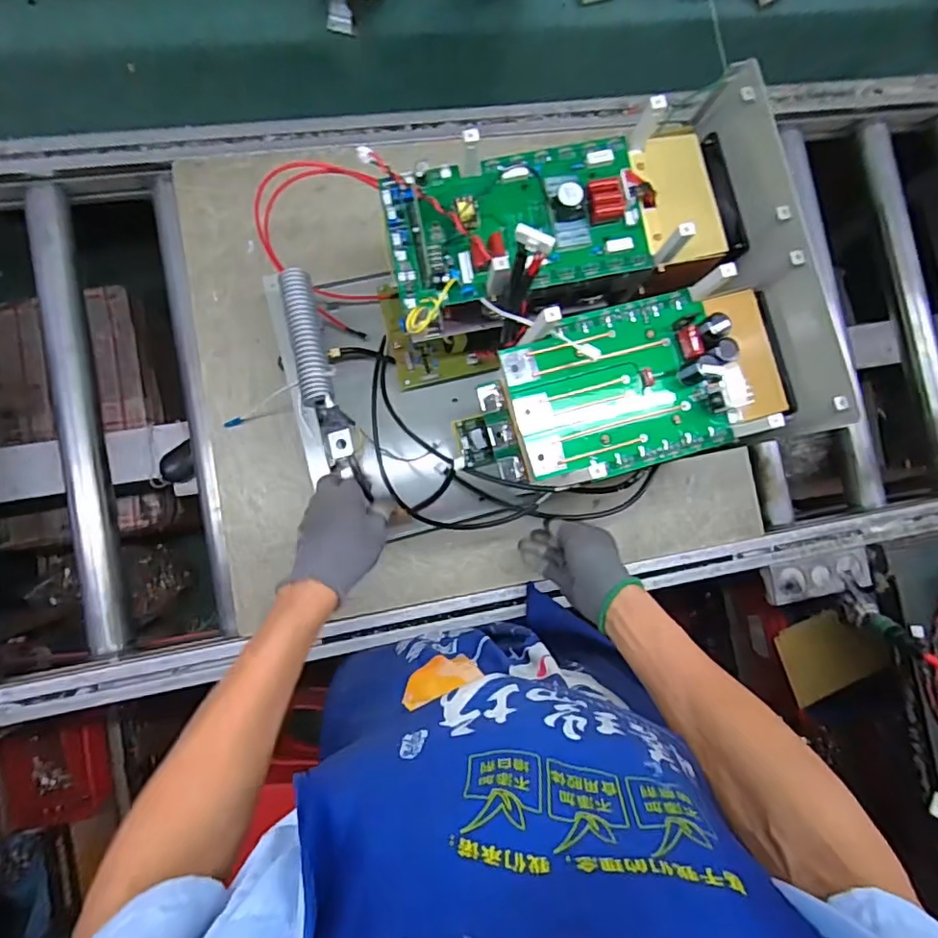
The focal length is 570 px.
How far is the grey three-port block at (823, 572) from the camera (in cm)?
80.5
